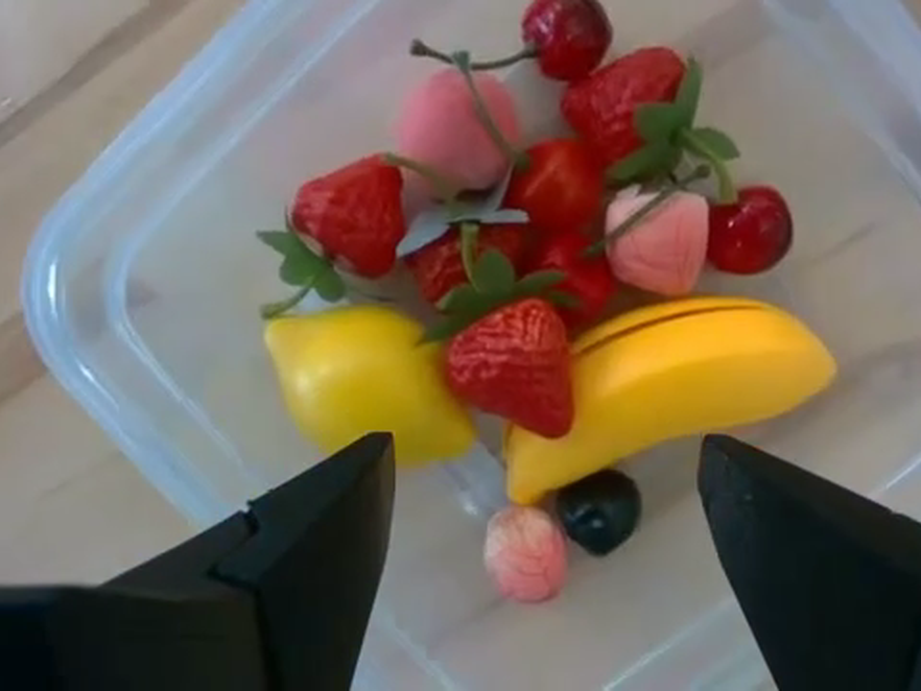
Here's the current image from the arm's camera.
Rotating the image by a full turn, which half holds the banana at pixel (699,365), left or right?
Right.

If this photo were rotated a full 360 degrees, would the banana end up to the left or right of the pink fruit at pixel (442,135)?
Right.

